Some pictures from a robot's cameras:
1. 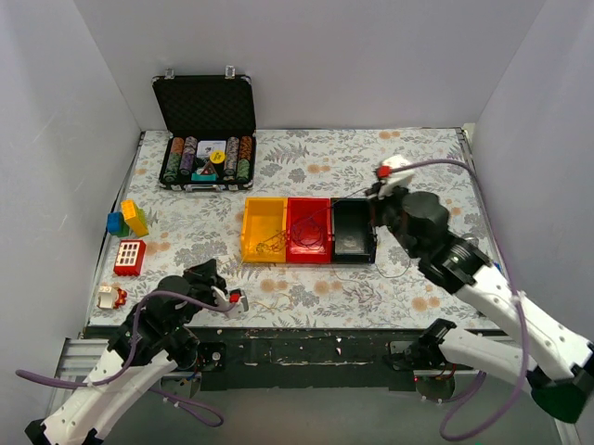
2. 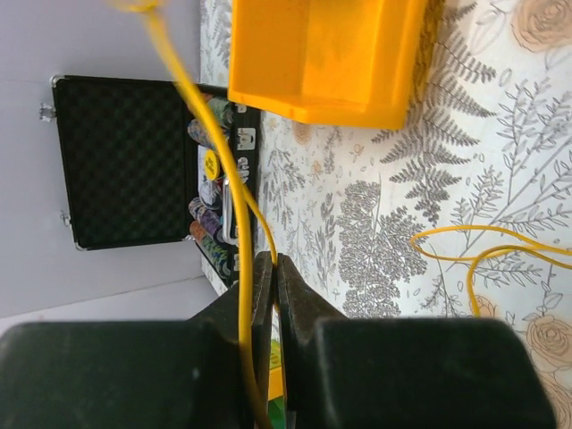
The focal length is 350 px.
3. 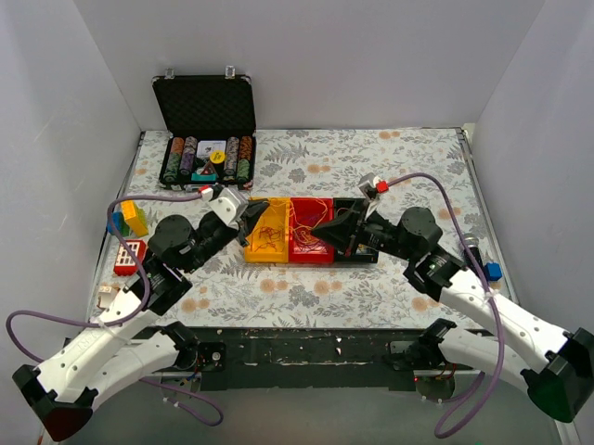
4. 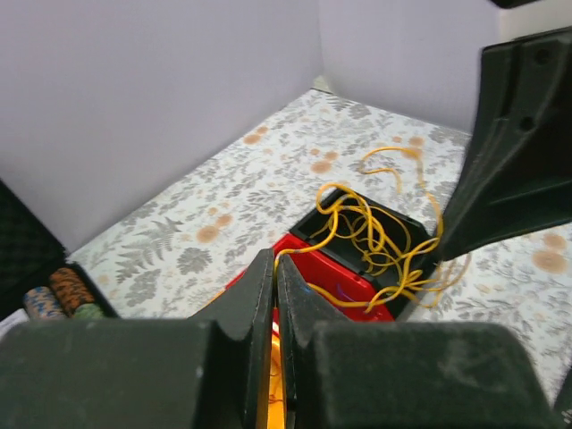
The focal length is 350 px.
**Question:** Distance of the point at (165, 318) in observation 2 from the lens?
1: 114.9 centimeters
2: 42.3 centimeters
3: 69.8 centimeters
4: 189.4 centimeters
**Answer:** 3

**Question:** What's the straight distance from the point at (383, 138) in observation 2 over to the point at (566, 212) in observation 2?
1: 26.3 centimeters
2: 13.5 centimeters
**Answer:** 2

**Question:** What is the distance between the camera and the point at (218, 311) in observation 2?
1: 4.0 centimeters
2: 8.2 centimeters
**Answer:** 2

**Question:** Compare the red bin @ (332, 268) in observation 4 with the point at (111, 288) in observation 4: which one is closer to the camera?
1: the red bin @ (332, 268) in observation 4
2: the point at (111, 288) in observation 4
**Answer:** 1

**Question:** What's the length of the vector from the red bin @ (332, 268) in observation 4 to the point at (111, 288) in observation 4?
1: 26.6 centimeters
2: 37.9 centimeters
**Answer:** 2

